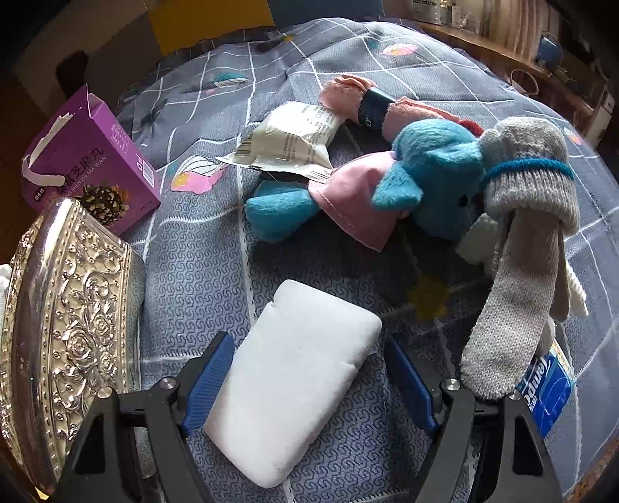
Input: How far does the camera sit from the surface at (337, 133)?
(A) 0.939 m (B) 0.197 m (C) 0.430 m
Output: B
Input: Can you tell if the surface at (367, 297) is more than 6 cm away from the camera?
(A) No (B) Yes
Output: B
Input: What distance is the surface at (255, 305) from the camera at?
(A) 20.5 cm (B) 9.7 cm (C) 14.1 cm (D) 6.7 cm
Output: C
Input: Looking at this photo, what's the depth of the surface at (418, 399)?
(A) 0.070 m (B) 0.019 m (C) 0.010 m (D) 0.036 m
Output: A
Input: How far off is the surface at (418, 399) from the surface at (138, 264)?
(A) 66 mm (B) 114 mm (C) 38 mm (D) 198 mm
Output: D
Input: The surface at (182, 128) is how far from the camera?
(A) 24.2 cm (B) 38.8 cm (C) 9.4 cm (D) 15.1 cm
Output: A
